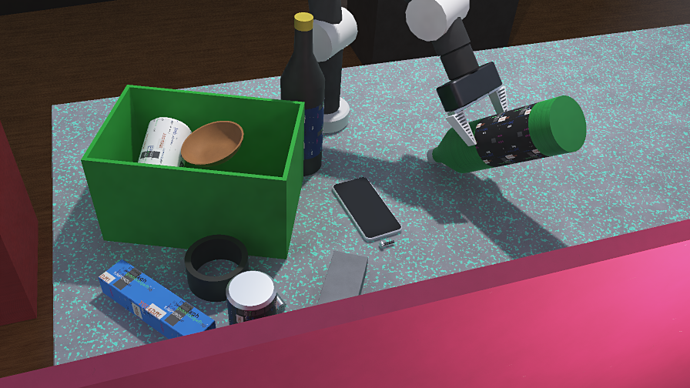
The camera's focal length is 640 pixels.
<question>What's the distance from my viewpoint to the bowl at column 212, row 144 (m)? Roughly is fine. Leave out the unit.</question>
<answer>1.04</answer>
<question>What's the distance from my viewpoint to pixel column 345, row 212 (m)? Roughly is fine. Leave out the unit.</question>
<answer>1.13</answer>
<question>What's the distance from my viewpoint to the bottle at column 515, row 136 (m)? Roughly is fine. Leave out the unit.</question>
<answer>1.01</answer>
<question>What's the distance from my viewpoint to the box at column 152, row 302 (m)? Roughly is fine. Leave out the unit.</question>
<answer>0.91</answer>
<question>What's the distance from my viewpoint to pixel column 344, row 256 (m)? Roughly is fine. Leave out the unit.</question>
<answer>1.00</answer>
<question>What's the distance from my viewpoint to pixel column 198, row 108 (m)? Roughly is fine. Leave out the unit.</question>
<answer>1.09</answer>
